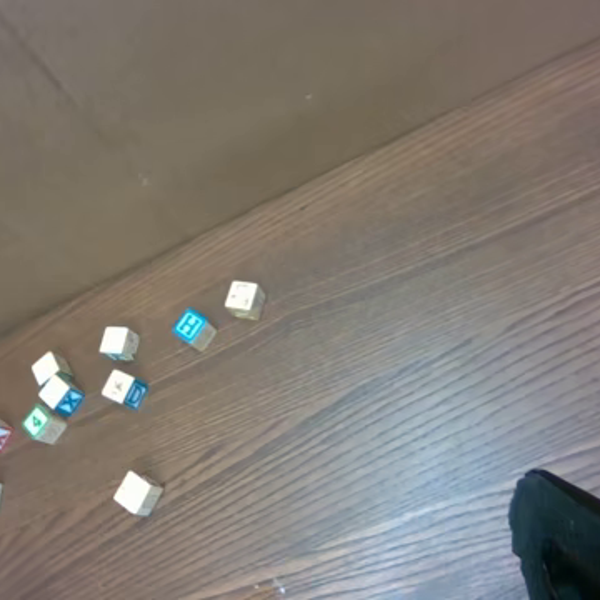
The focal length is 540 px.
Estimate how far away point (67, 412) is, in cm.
61.5
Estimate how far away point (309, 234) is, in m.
0.613
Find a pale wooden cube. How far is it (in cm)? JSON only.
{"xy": [245, 299], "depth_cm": 56.7}
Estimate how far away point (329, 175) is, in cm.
63.7
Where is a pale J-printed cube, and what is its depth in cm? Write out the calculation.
Location: (137, 494)
Opposite edges: (120, 485), (154, 505)
Span in pixels = sqrt((154 - 120)^2 + (505 - 485)^2) = 39 px
Physical span: about 3.9 cm
Distance = focal length * physical span / span in pixels = 540 * 3.9 / 39 = 54.0 cm
